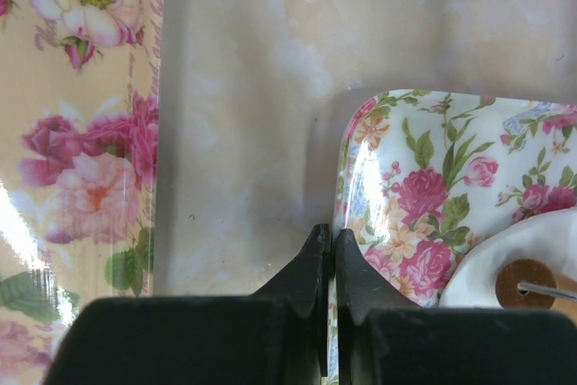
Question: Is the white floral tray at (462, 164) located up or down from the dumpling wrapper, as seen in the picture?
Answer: Up

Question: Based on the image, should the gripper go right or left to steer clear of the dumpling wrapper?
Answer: Left

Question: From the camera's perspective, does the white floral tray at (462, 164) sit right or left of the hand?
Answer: Right

